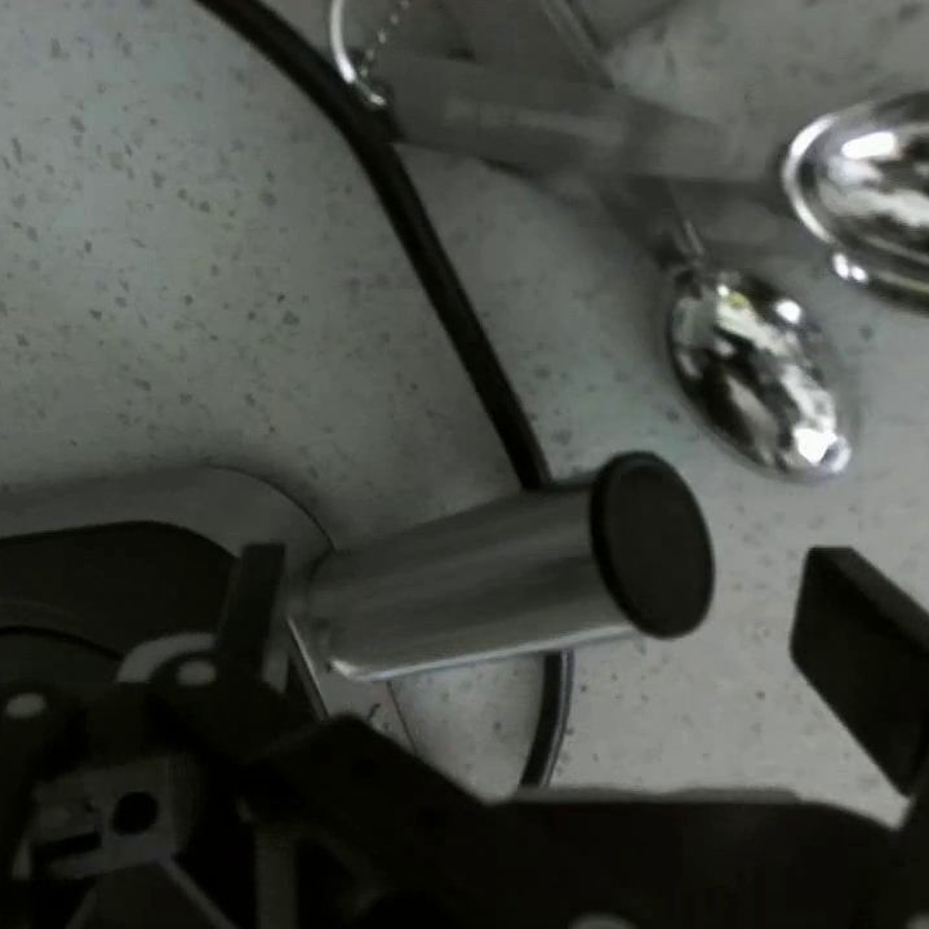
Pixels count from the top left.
Estimate the metallic cylinder @ (573,565)'s real width, not how big it looks in the image. Measure in metres.
Answer:
0.028 metres
Estimate the distance between the camera and the metallic cylinder @ (573,565). Measure in metres.
Answer:
0.160 metres
Compute the real length of the metallic cylinder @ (573,565). Measure in metres.
Answer:
0.084 metres
